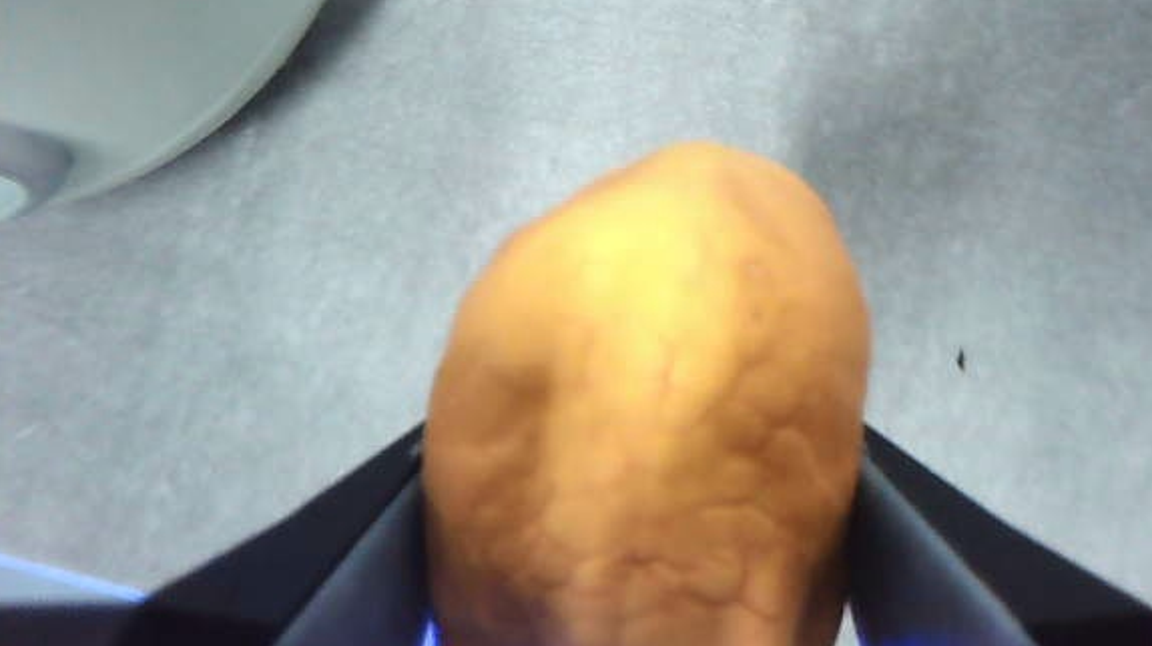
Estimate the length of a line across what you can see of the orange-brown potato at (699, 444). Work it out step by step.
Actual size ≈ 5.0 cm
Endpoints: (426, 444), (859, 444)
Apparent size = 859 − 426 = 433 px
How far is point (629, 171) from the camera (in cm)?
10.8
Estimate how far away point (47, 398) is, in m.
0.306
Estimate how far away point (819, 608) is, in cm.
10.1
